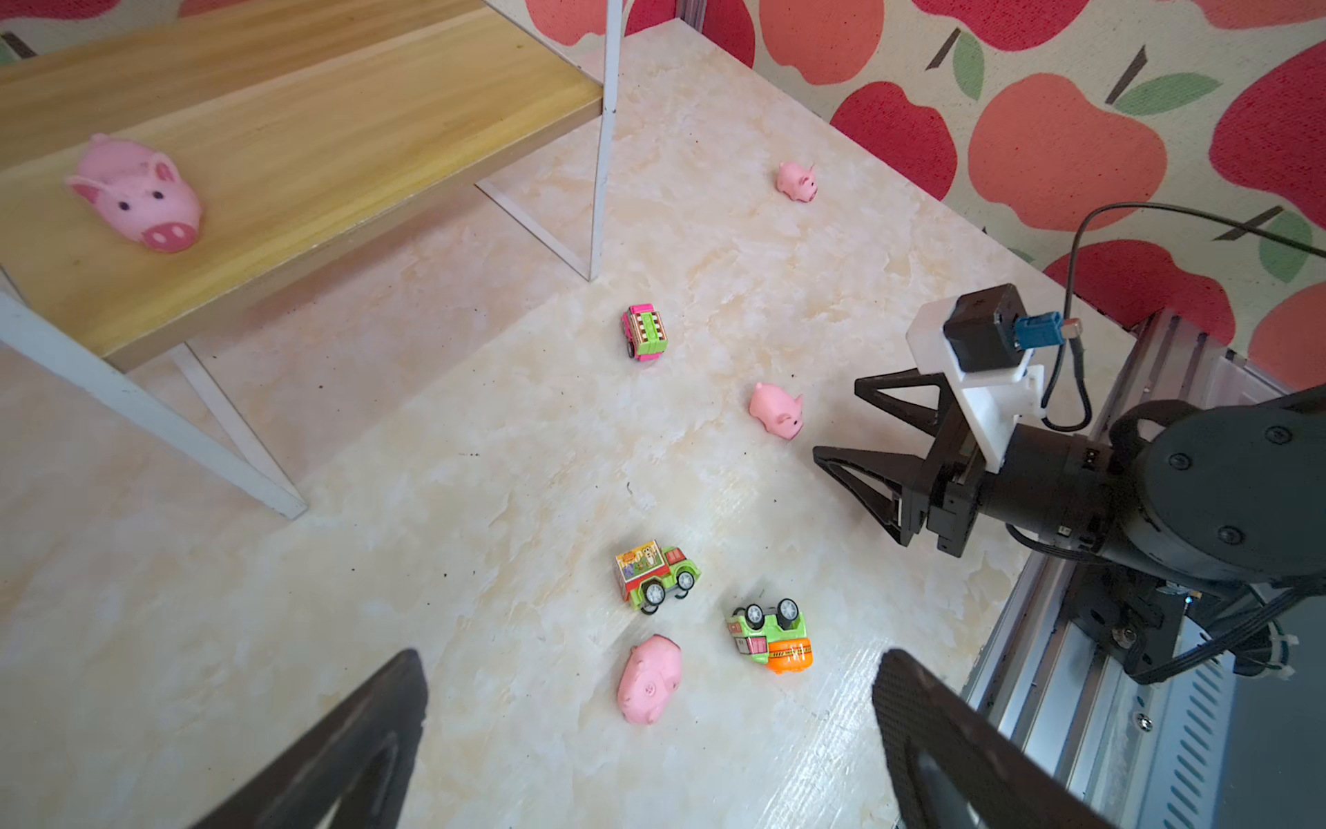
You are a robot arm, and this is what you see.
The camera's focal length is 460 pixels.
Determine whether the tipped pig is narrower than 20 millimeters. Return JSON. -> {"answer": false}
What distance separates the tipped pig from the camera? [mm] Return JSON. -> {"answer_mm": 269}
